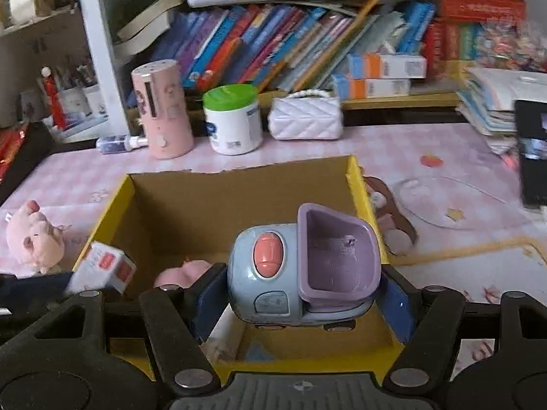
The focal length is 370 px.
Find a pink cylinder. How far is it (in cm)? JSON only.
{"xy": [156, 80], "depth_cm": 54.4}
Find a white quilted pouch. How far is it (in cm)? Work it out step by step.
Position in the image: (307, 113)
Edge pixels: (269, 115), (342, 115)
Size in the image = 342 - 269 = 73 px
Physical size ≈ 12.2 cm
Distance from the camera = focal length * physical size / size in the image = 370 * 12.2 / 73 = 61.8 cm
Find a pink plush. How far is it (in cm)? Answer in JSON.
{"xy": [36, 244], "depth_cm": 34.6}
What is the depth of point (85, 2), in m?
0.527
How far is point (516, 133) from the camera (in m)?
0.455
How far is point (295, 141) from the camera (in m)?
0.639
